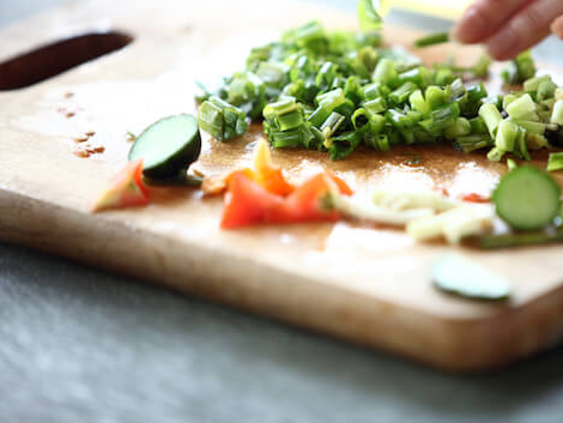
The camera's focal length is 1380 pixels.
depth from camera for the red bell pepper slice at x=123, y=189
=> 58.3 cm.
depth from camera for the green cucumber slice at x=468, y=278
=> 52.6 cm.
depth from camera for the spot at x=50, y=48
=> 79.2 cm.
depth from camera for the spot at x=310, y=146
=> 65.0 cm.
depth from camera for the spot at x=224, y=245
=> 55.6 cm.
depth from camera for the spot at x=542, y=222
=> 55.9 cm.
